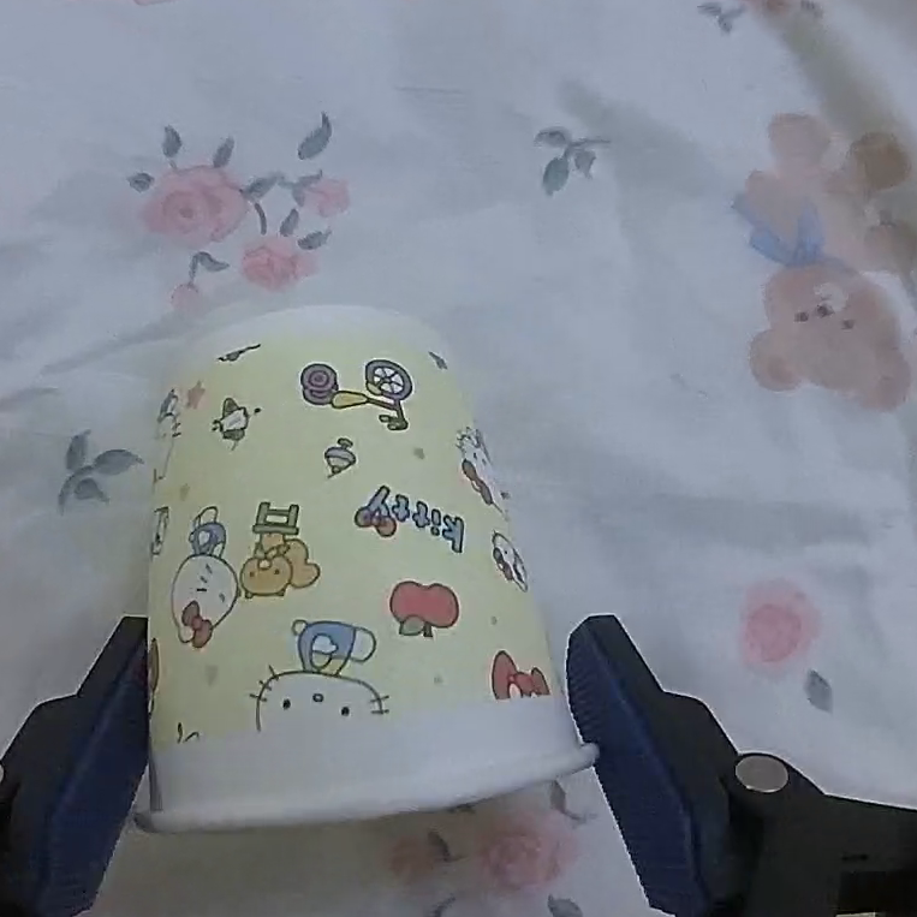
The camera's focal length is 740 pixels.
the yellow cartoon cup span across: 5.0 centimetres
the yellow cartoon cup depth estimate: 8.6 centimetres
